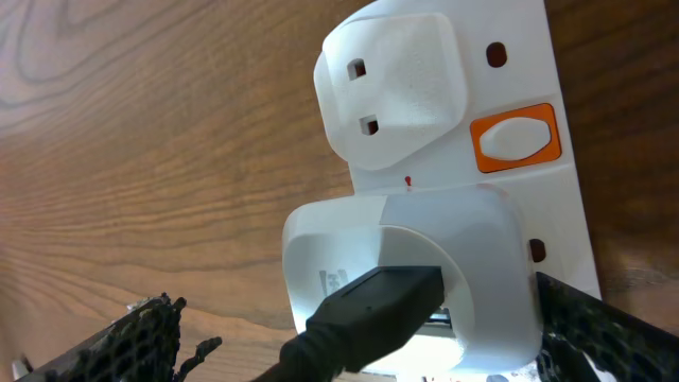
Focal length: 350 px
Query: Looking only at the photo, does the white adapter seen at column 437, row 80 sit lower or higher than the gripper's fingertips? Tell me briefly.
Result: The white adapter seen at column 437, row 80 is higher in the photo.
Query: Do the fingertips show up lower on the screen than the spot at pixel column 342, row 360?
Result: No.
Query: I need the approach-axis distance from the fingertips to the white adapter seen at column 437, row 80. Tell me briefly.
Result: Roughly 3cm.
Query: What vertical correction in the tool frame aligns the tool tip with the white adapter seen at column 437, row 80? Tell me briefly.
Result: About 6cm up.
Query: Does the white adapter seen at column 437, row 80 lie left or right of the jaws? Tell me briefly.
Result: Right, as far as I can tell.
